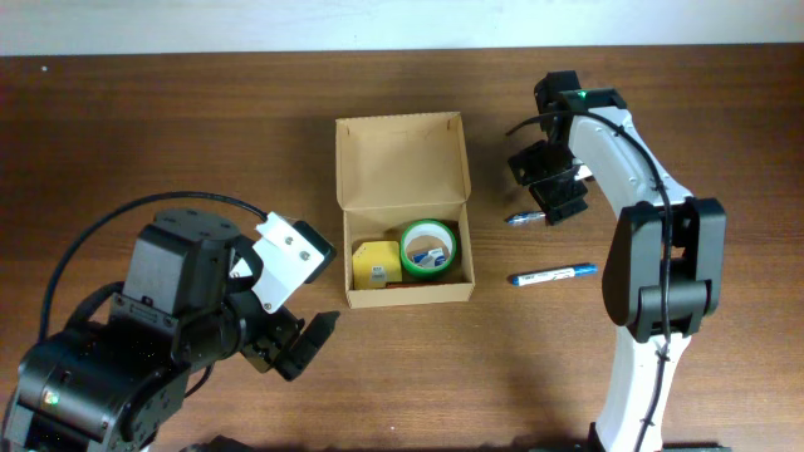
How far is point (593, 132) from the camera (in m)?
0.64
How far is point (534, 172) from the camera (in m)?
0.85
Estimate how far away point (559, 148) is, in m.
0.75
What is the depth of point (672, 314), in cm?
54.8
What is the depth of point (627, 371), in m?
0.61
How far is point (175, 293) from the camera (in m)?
0.37
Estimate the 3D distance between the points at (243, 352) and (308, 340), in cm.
5.9
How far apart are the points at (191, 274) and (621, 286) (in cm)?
39.3
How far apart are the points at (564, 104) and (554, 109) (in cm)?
1.3
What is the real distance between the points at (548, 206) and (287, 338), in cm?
48.6
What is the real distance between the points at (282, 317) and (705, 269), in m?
0.39
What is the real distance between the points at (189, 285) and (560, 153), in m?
0.53
